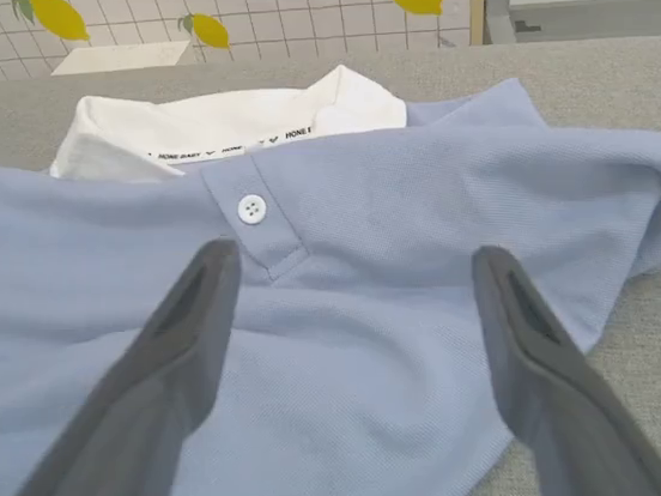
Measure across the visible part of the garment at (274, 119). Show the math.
Real span ≈ 19.4 cm
Edges: (60, 145), (404, 104)
Span in pixels = √((404 − 60)² + (145 − 104)²) = 346 px
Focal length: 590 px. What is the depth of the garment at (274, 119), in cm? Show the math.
Depth = focal length × real span ÷ span in pixels = 590 × 19.4 ÷ 346 = 33.1 cm
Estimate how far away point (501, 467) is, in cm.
19.5
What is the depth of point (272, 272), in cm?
24.9
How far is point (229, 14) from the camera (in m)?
0.937
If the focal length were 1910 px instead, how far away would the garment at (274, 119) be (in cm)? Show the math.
Depth = focal length × real span ÷ span in pixels = 1910 × 19.4 ÷ 346 = 107.1 cm
